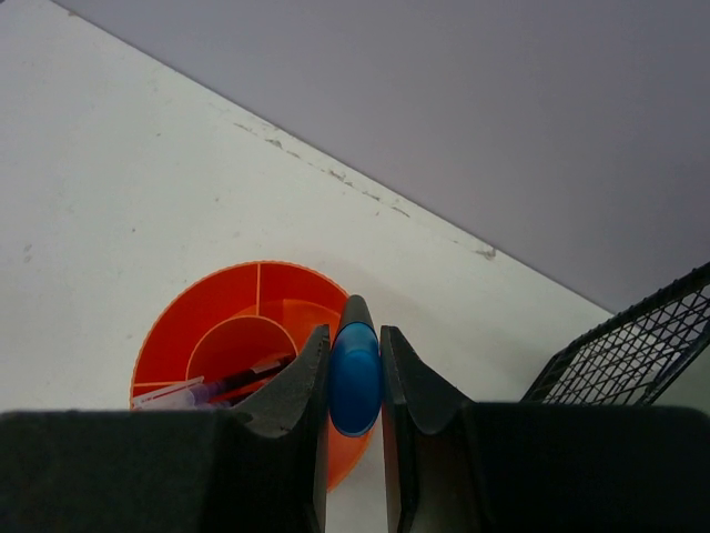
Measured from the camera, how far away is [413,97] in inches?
11.48

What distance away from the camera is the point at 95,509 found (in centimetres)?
2.9

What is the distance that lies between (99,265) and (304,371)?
364 millimetres

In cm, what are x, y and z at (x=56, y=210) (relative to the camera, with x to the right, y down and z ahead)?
(-29.1, -5.7, 41.3)

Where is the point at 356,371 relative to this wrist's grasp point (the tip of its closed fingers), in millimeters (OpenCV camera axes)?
(1, 3, -34)

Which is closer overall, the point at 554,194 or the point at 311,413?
the point at 311,413

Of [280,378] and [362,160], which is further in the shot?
[362,160]

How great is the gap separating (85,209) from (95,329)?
12.3 cm

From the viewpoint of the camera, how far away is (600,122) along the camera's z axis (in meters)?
0.23

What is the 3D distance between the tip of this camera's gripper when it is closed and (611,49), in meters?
0.17

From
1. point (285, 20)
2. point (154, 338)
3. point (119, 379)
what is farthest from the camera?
point (119, 379)

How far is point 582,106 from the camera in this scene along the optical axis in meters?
0.22

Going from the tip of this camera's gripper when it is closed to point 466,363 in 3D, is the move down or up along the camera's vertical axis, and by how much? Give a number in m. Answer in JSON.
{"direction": "down", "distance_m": 0.050}

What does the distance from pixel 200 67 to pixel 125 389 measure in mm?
313

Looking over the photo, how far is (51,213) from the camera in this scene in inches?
16.22

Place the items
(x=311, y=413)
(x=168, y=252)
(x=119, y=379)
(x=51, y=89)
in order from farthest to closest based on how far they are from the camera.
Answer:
(x=51, y=89) → (x=168, y=252) → (x=119, y=379) → (x=311, y=413)

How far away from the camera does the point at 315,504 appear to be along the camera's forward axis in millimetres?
74

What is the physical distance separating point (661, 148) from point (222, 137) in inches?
14.62

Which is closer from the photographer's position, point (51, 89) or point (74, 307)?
point (74, 307)

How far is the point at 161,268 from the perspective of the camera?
38.5cm

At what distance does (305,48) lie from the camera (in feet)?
1.04

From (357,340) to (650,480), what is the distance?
0.309 ft

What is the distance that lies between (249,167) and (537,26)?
11.40 inches

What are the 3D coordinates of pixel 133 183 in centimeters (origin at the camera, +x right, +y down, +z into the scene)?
(-22.0, -8.3, 42.1)

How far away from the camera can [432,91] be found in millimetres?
277

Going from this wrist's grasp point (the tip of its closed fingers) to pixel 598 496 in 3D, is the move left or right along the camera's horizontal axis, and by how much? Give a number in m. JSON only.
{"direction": "right", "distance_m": 0.018}

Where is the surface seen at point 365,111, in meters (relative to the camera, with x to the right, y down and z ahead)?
(0.004, -0.121, 0.334)
